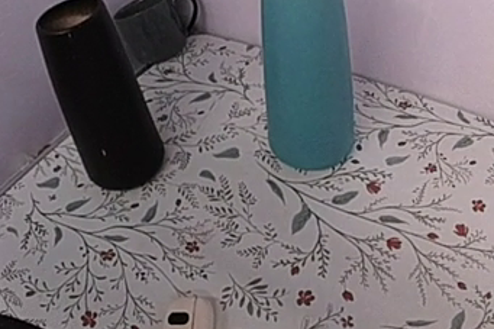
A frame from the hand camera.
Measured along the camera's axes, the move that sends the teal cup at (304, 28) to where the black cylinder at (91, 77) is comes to 0.195 metres to the left, 0.032 metres down and 0.057 metres forward.
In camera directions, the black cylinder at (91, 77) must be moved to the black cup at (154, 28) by 0.037 metres to the right, 0.127 metres up and 0.253 metres forward.
